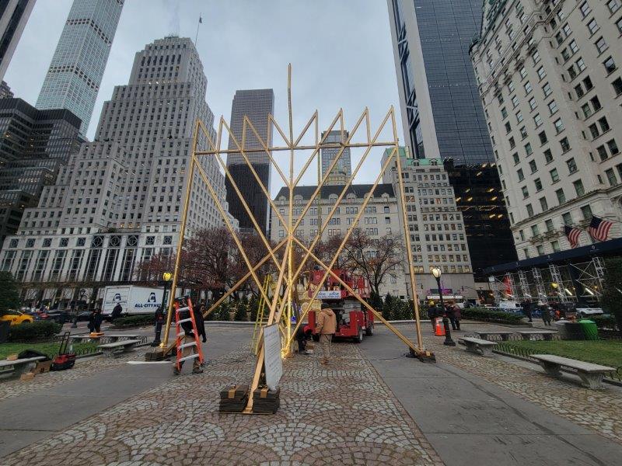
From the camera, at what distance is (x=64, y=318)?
2994 cm

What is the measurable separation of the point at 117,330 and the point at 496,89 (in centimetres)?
6483

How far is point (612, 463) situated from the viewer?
10.4 feet

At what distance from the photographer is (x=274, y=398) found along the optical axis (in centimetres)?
460

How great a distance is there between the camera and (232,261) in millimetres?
41500

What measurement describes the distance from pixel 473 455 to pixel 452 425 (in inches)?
34.8

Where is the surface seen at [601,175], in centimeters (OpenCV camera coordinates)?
(3536, -696, 3294)

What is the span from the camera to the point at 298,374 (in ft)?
23.8

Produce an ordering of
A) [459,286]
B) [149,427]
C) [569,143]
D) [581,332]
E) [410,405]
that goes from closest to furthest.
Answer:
[149,427] < [410,405] < [581,332] < [569,143] < [459,286]

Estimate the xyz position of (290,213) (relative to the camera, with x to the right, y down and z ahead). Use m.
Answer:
(-0.63, -0.59, 8.34)

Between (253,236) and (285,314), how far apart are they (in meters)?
30.7

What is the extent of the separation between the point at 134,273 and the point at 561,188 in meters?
90.1

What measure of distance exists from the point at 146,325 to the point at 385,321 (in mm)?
23312

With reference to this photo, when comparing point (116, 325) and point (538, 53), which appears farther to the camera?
point (538, 53)

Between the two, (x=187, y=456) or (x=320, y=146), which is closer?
(x=187, y=456)

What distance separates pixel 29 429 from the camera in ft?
13.3

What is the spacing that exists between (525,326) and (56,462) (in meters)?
26.2

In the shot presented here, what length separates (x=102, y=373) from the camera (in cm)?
765

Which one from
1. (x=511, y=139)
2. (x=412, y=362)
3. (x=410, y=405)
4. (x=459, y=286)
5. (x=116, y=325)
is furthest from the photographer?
(x=459, y=286)

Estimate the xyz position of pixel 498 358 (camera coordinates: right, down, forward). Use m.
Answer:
(6.64, 4.44, 9.56)

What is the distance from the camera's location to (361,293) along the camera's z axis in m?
20.5

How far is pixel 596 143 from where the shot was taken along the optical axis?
33.8 m

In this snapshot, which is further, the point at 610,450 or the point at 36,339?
the point at 36,339
